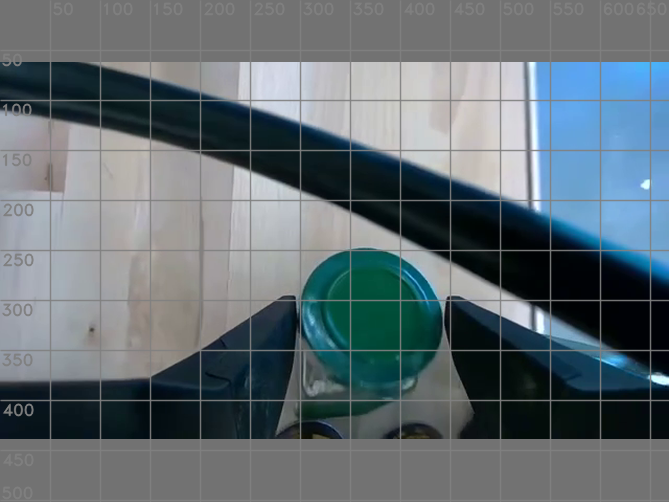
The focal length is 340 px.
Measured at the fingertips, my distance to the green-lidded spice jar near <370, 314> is 0.007 meters.
